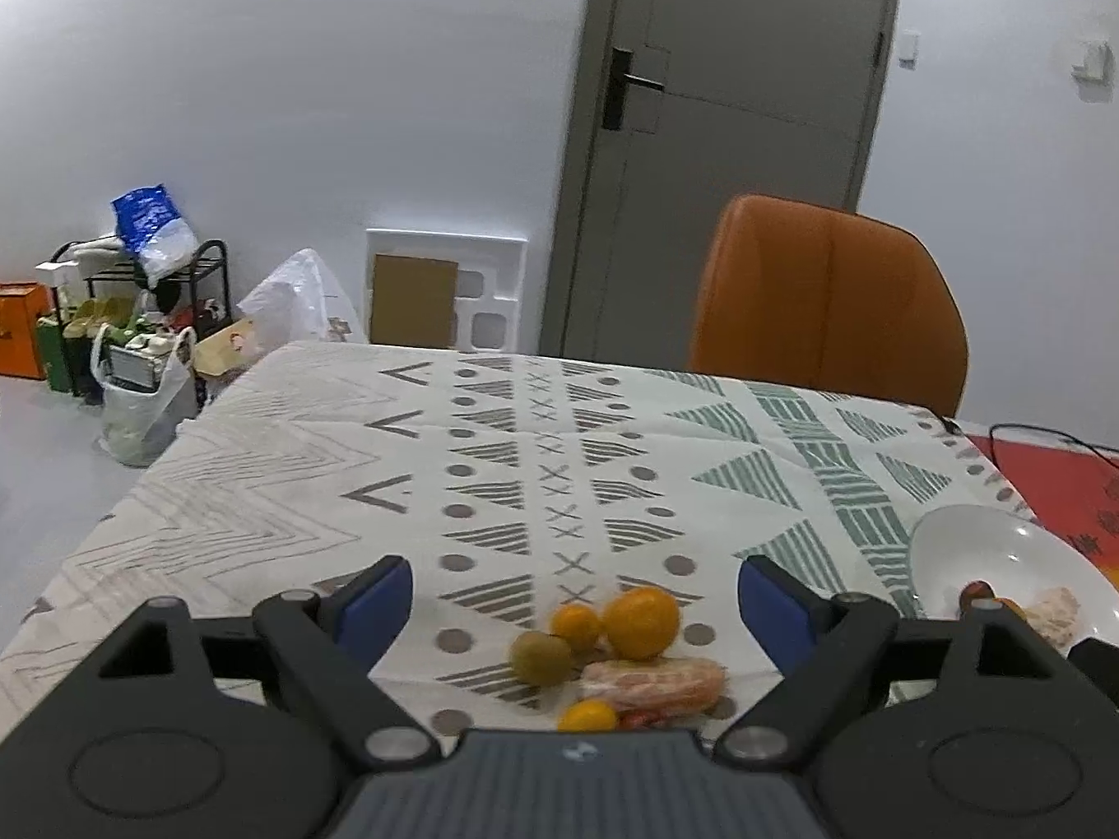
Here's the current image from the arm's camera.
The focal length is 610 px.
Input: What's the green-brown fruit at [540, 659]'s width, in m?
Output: Around 0.028 m
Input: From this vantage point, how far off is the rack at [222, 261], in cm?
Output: Around 154.7 cm
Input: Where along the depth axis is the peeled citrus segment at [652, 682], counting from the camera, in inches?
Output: Around 9.9 in
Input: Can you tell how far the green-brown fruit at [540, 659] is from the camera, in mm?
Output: Around 257 mm
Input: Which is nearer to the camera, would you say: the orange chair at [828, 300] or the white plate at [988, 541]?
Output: The white plate
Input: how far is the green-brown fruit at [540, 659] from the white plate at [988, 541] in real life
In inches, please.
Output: Around 12.8 in
